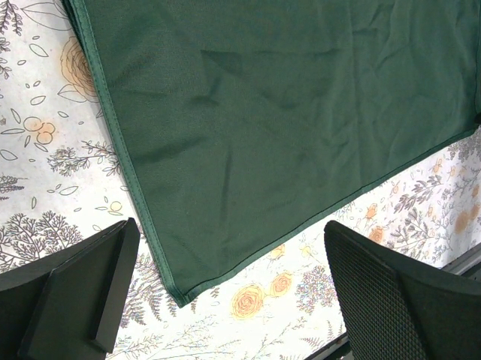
**How far does the hand need to go straight ahead to be even with the green cloth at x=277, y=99 in inches? Digits only.**
5.9

**Would lining up on the green cloth mean heading right? Yes or no?**
Yes.

